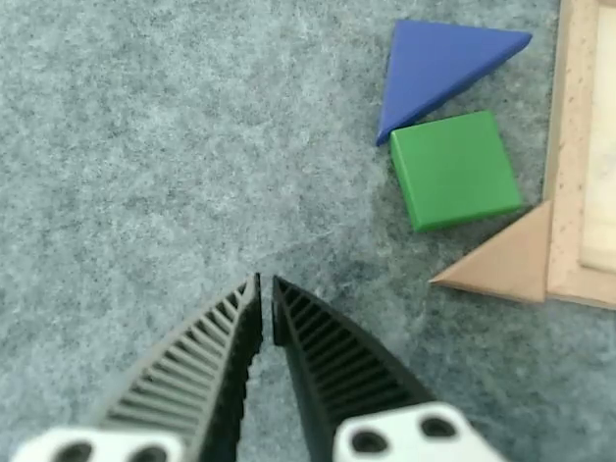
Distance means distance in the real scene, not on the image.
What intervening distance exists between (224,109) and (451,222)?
91 mm

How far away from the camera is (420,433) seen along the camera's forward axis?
0.072 meters

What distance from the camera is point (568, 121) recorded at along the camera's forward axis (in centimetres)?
14.9

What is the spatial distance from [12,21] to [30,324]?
12.2 centimetres

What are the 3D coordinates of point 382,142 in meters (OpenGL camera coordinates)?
(0.026, 0.031, -0.158)

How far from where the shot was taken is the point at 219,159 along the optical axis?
162mm

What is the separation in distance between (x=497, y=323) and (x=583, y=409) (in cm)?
3.5

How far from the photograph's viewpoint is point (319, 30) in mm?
170

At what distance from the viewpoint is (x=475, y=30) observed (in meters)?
0.157

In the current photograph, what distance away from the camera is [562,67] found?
15.7cm

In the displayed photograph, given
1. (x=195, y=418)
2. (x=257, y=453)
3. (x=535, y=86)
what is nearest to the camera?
(x=195, y=418)

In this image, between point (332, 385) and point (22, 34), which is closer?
point (332, 385)

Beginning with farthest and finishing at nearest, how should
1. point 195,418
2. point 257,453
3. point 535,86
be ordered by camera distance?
1. point 535,86
2. point 257,453
3. point 195,418

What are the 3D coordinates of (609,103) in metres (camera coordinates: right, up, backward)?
(0.106, 0.045, -0.156)

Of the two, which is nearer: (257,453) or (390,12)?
(257,453)

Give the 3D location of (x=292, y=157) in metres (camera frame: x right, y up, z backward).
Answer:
(-0.006, 0.027, -0.160)

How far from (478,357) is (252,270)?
0.079 meters

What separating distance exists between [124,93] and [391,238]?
4.47 inches

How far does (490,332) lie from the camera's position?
14.4cm

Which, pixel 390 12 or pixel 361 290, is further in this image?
pixel 390 12

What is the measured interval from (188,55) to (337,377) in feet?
0.447

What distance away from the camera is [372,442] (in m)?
0.073

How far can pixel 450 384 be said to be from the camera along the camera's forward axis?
5.54 inches
